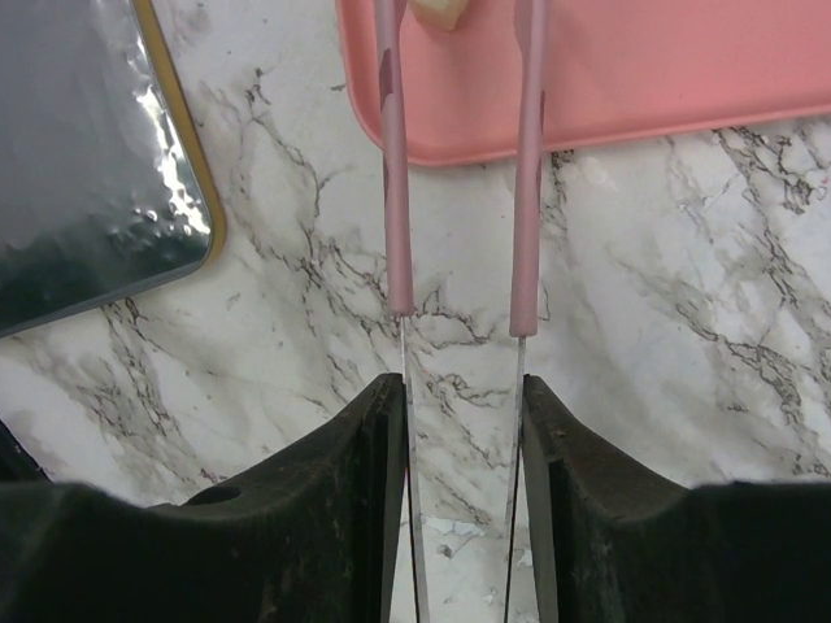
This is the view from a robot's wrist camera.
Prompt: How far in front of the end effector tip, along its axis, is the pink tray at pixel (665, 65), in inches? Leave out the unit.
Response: 4.8

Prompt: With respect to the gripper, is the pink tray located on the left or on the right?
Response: right

